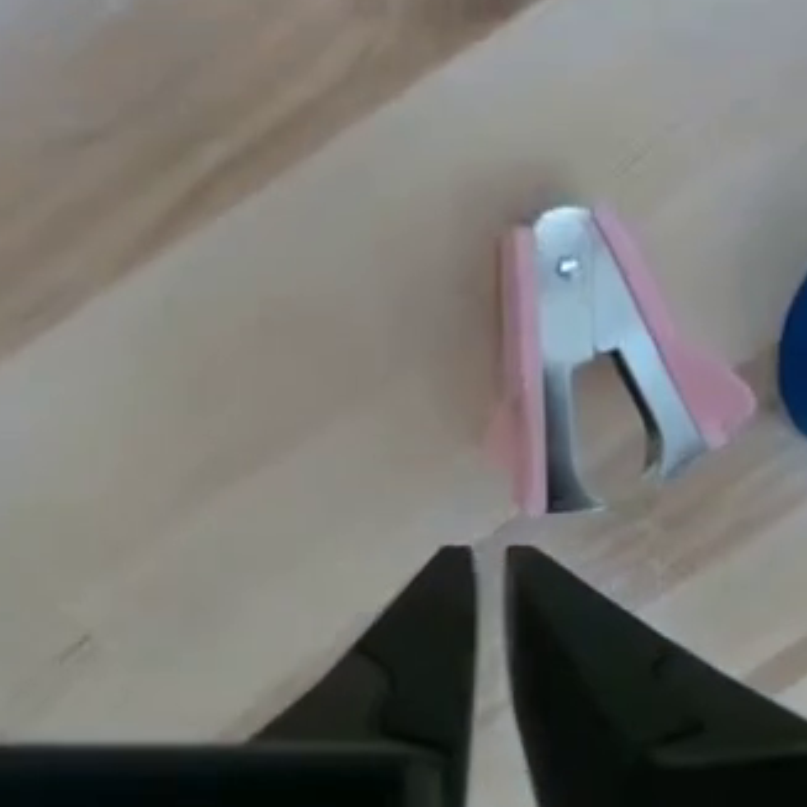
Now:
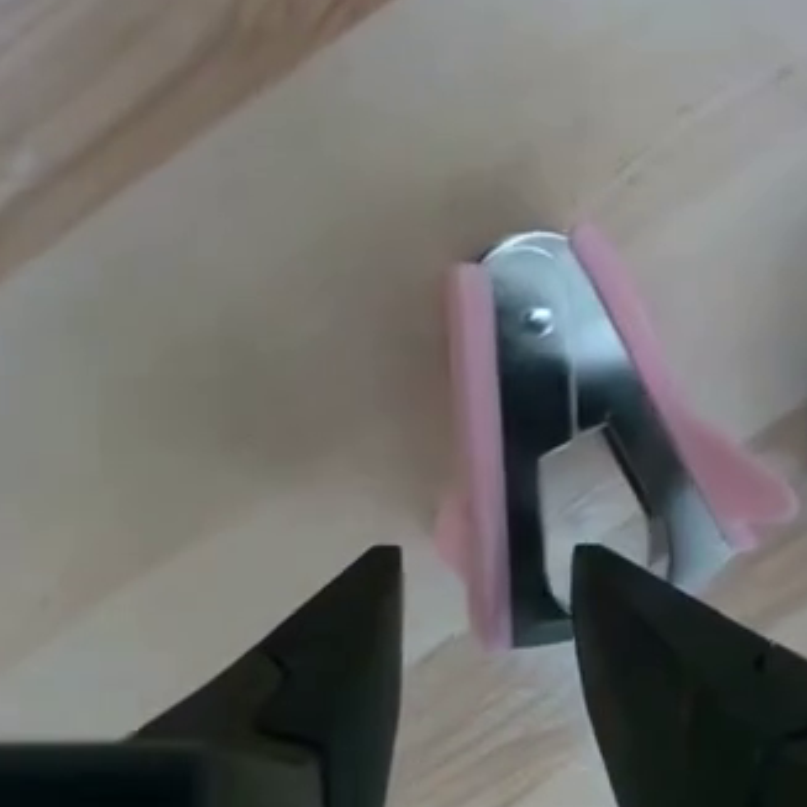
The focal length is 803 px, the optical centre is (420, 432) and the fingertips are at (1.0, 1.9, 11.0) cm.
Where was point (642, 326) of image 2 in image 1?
[644, 278]
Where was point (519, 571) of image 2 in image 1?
[555, 450]
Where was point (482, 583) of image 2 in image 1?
[524, 463]
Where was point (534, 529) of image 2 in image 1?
[563, 424]
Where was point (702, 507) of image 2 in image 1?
[684, 411]
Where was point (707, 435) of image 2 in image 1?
[691, 353]
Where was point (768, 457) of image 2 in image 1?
[737, 375]
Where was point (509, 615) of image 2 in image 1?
[545, 487]
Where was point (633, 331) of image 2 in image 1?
[637, 281]
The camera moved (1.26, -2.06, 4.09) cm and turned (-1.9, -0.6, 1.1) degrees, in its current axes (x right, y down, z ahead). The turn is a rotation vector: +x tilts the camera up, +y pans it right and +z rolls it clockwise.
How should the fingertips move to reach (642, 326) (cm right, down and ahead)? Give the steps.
Same point in image 1: (644, 278)
Lens distortion: small
Corrected for the turn = (644, 278) rotated by (1.9, 0.6, -1.1) degrees = (651, 245)
Disparity in y = 245 − 326 = -81 px
Pixels from centre = 245 − 432 = -187 px
Depth = (focal length × move down − pixels from centre × move ahead) ÷ disparity = (803 × (-2.06) − (-187) × 4.09) ÷ (-81) = (-1654.18 − (-764.83)) ÷ (-81) = -889.35 ÷ (-81) = 11.0 cm
Right of the camera = (x − centre x) × depth ÷ focal length = (642 − 420) × 11.0 ÷ 803 = 3.0 cm
Down from the camera = (y − centre y) × depth ÷ focal length = (326 − 432) × 11.0 ÷ 803 = -1.5 cm
Offset = (right, down, depth) − fingertips = (3.0, -1.5, 11.0) − (1.0, 1.9, 11.0) = (2.0, -3.4, 0.0) cm
Between the fingers? no
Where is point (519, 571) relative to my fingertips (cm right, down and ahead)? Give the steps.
Same point in image 1: (555, 450)
Lens distortion: small
Corrected for the turn = (555, 450) rotated by (1.9, 0.6, -1.1) degrees = (564, 421)
Disparity in y = 421 − 571 = -150 px
Pixels from centre = 421 − 432 = -11 px
Depth = (focal length × move down − pixels from centre × move ahead) ÷ disparity = (803 × (-2.06) − (-11) × 4.09) ÷ (-150) = (-1654.18 − (-44.99)) ÷ (-150) = -1609.19 ÷ (-150) = 10.7 cm
Right of the camera = (x − centre x) × depth ÷ focal length = (519 − 420) × 10.7 ÷ 803 = 1.3 cm
Down from the camera = (y − centre y) × depth ÷ focal length = (571 − 432) × 10.7 ÷ 803 = 1.9 cm
Offset = (right, down, depth) − fingertips = (1.3, 1.9, 10.7) − (1.0, 1.9, 11.0) = (0.3, 0.0, -0.3) cm
Between the fingers? yes
